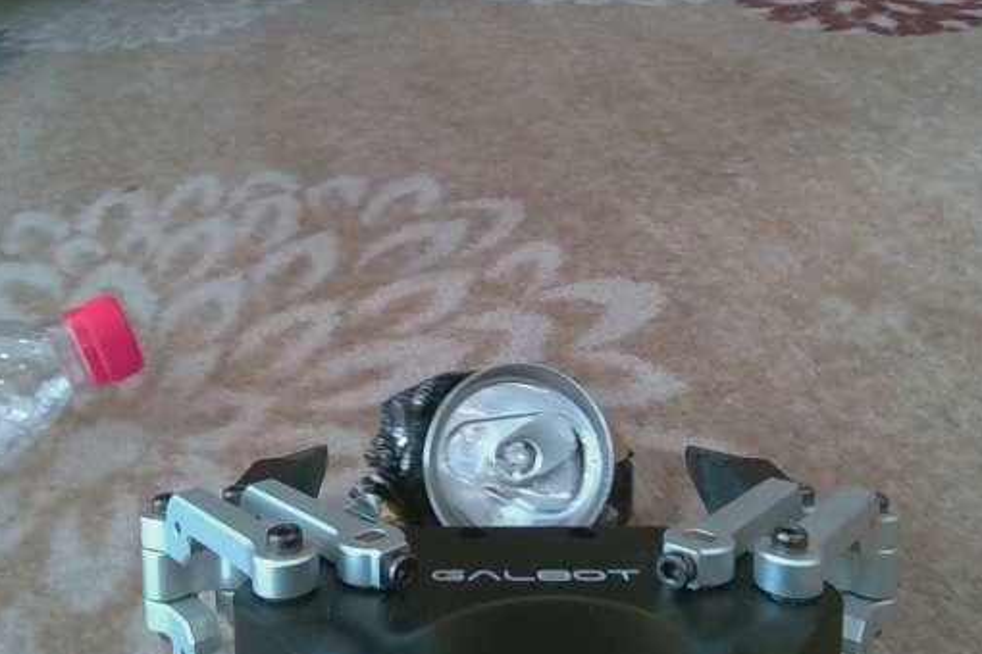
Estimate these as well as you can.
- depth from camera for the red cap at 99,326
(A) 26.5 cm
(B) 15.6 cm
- (A) 26.5 cm
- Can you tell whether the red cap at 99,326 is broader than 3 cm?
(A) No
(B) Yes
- (A) No
